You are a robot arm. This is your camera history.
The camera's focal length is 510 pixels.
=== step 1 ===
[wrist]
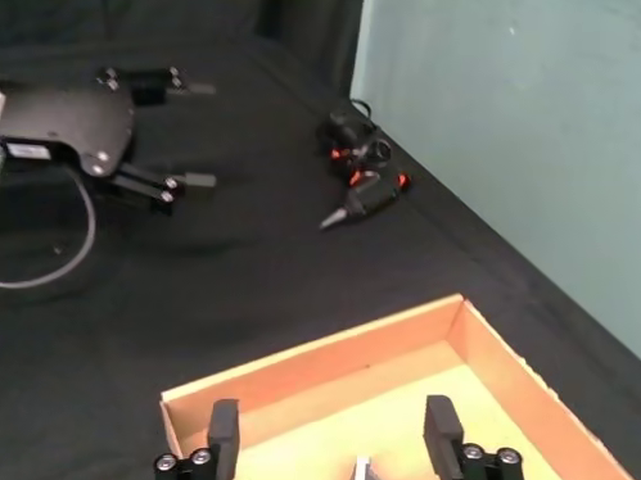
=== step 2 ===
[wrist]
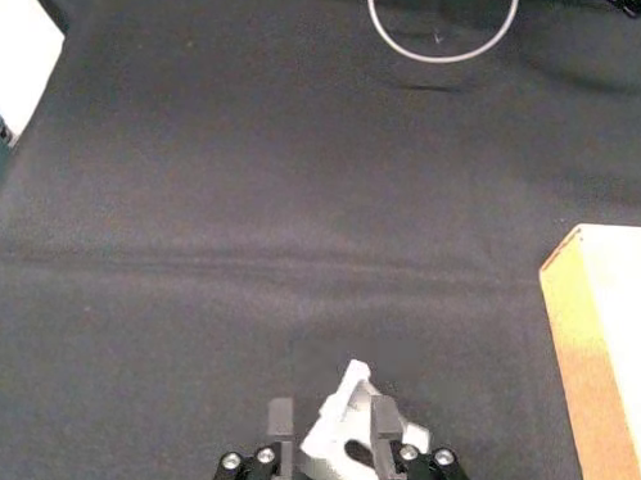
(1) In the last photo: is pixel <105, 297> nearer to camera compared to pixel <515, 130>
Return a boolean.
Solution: True
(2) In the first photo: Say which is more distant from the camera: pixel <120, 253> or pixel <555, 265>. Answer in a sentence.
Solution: Pixel <555, 265> is further.
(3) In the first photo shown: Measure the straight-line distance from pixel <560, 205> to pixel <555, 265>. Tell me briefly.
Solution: approx 9.0cm
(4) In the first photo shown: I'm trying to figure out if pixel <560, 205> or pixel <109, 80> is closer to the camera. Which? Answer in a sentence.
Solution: That would be pixel <109, 80>.
